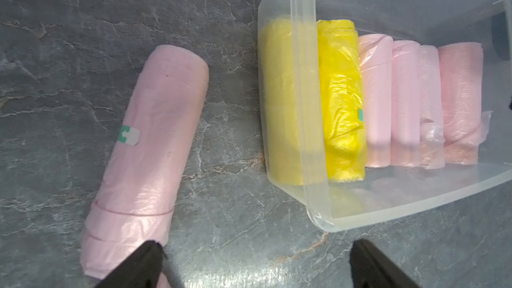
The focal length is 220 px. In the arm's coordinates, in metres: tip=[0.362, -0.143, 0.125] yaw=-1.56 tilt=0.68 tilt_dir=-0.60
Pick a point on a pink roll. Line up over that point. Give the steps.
Pink roll: at (375, 44)
Spot straight below the gripper: (198, 196)
Offset right in the image ≈ 0.163 m
Offset up in the image ≈ 0.136 m
Image right, in the arm's axes = (cos(yaw), sin(yaw)) = (cos(-1.56), sin(-1.56)) = (0.011, -1.000)
Image up, in the arm's axes = (-sin(yaw), cos(yaw)) = (1.000, 0.011)
Move = offset right × image right + offset up × image up = 0.163 × (0.011, -1.000) + 0.136 × (1.000, 0.011) = (0.138, -0.162) m
Target = tip + move = (0.362, -0.143) + (0.138, -0.162) = (0.500, -0.305) m
Distance to move = √(0.138² + (-0.162)²) = 0.213 m
Lined up already (within 0.02 m)? 0.213 ≥ 0.02, so no
